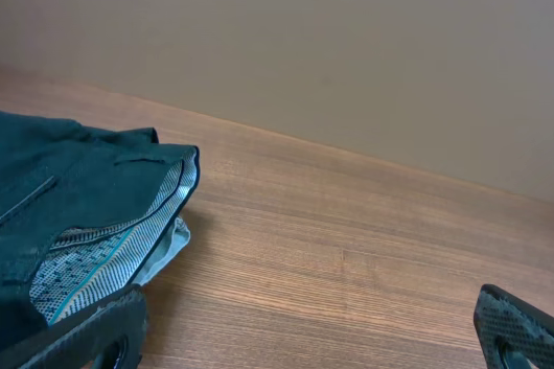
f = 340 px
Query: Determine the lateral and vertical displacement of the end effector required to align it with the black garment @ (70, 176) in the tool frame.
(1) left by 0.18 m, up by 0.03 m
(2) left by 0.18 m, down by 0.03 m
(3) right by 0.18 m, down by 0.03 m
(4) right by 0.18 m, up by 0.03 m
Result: 2
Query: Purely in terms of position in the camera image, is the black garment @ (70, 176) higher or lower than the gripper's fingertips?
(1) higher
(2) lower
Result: 1
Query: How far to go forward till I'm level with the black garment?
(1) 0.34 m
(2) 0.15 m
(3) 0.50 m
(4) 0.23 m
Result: 2
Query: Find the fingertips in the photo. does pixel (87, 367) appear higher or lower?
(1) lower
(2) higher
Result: 1
